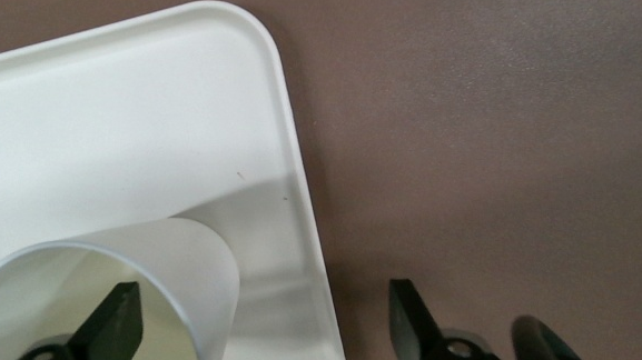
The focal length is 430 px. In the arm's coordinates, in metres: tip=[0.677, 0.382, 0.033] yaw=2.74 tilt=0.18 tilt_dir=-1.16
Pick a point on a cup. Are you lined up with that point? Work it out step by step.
Cup: at (43, 290)
Spot straight below the gripper: (278, 262)
Error right in the image ≈ -0.080 m
Error up in the image ≈ 0.002 m
Image right, in the arm's axes = (cos(yaw), sin(yaw)) = (cos(2.74), sin(2.74)) = (-0.920, 0.391)
Image up, in the arm's axes = (-sin(yaw), cos(yaw)) = (-0.391, -0.920)
Move = error right · image right + error up · image up = -0.080 · (-0.920, 0.391) + 0.002 · (-0.391, -0.920) = (0.073, -0.033) m
Goal = tip + move = (0.677, 0.382) + (0.073, -0.033) = (0.750, 0.349) m
Distance to move = √(0.073² + (-0.033)²) = 0.080 m
Lined up (within 0.02 m)? 0.080 ≥ 0.02, so no
